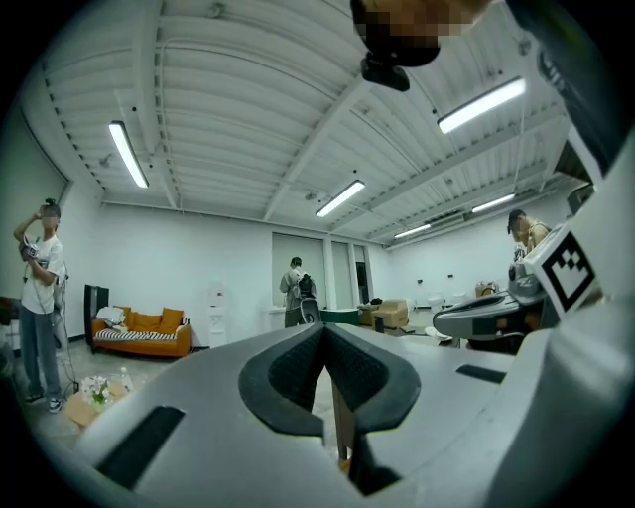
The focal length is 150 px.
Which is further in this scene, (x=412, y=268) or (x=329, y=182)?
(x=412, y=268)

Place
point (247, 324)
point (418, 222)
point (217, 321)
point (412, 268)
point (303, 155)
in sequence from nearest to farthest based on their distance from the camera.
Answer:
point (303, 155) → point (217, 321) → point (247, 324) → point (418, 222) → point (412, 268)

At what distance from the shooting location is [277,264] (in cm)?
331.0

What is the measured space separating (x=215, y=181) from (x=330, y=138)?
1.879 m

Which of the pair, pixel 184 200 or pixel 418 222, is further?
pixel 418 222

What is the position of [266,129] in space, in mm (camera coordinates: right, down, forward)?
(-611, -1373, 1348)

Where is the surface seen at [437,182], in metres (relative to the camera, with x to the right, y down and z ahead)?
(2.180, -1.318, 2.258)

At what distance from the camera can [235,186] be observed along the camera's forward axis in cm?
219.6

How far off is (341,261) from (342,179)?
2647 millimetres

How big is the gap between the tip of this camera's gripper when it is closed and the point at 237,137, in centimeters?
212.5

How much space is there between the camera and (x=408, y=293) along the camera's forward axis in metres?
4.688

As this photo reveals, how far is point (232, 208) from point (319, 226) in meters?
2.121

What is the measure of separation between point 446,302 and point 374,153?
180.50 inches

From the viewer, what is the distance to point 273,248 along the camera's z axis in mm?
3357

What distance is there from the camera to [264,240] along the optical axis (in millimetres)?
3196

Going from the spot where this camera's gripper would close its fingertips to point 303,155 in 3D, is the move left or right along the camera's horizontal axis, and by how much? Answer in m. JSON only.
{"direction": "left", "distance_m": 0.220}

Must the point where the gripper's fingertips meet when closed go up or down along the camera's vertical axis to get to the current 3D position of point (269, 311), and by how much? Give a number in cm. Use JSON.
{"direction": "down", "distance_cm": 99.5}

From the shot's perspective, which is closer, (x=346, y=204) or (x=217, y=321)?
(x=217, y=321)

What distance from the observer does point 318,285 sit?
12.498ft

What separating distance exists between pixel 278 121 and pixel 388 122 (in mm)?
1224

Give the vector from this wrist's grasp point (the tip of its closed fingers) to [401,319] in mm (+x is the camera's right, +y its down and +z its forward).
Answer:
(1848, 1524, 2951)

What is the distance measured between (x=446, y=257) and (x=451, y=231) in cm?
80.0

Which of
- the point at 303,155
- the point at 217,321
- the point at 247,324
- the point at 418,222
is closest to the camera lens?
the point at 303,155

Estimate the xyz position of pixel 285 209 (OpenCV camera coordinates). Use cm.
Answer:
(-77.0, -91.0, 312.0)

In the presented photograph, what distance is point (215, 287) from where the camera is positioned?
2.275m

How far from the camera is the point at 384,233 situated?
172.97 inches

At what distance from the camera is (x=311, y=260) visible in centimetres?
386.9
